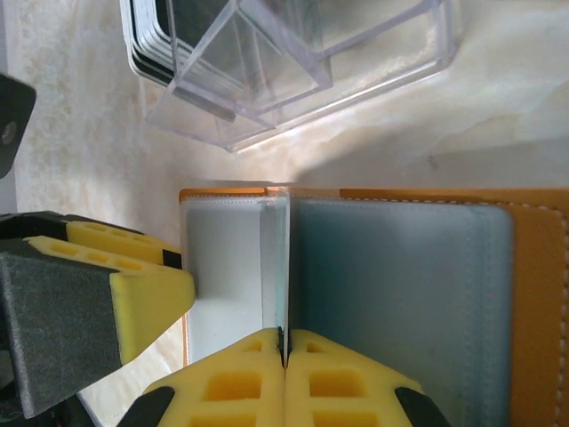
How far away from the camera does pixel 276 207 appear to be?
0.407 ft

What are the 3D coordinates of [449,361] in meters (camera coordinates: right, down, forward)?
(0.039, 0.034, 0.083)

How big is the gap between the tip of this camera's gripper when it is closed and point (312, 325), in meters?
0.02

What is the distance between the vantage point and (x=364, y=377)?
0.221ft

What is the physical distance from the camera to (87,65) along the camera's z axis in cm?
27.8

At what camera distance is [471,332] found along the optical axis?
0.08m

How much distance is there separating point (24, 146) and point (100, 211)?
0.31m

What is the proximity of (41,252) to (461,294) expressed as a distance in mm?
131

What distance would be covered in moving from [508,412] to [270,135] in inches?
4.32

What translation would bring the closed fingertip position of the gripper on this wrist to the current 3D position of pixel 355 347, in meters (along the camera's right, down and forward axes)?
(0.020, 0.002, 0.007)

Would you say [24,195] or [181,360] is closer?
[181,360]

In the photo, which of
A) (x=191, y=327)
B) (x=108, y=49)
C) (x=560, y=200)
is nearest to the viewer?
(x=560, y=200)

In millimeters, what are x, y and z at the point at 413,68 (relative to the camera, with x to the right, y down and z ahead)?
(35, -40, 94)

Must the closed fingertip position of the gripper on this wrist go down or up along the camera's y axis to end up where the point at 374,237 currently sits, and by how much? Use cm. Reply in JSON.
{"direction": "up", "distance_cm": 3.0}

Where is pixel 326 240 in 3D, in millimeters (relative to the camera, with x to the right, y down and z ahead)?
(13, 7, 107)

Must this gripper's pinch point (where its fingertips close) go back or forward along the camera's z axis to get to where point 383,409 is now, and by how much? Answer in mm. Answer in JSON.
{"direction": "back", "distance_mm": 36}

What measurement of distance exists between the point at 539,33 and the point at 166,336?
8.54 inches

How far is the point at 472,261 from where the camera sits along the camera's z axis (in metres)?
0.08

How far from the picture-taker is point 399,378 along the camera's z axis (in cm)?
6.6

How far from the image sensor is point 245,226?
13.5 centimetres

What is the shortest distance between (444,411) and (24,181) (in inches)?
23.46

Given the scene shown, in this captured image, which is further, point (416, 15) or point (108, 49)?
point (108, 49)

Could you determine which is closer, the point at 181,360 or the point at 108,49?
the point at 181,360

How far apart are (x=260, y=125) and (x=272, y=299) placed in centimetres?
6.6

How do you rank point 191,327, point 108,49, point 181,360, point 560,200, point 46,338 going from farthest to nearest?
point 108,49, point 181,360, point 191,327, point 46,338, point 560,200

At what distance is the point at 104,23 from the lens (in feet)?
0.81

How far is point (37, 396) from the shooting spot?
0.391 ft
